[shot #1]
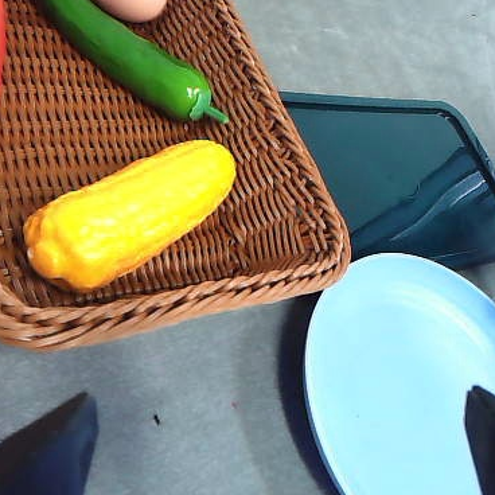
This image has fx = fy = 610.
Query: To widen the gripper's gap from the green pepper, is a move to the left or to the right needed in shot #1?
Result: right
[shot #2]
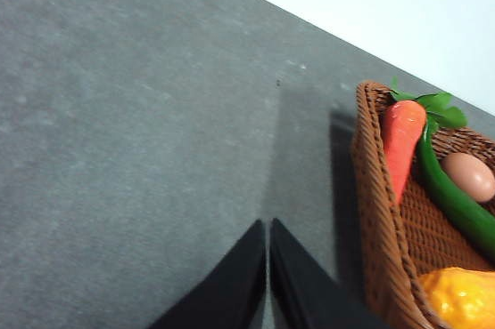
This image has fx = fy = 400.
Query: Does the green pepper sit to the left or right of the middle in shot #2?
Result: right
